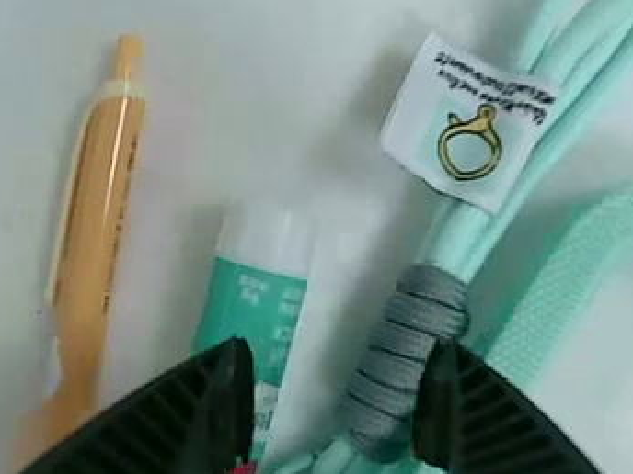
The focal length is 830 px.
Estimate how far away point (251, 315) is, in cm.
18.1
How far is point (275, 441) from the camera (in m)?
0.207
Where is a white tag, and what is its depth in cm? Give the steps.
Pixel: (464, 127)
Edge pixels: (399, 90), (529, 155)
Apparent size = sqrt((529 - 399)^2 + (155 - 90)^2) = 145 px
Physical size: about 3.3 cm
Distance = focal length * physical size / apparent size = 830 * 3.3 / 145 = 18.9 cm
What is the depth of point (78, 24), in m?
0.211
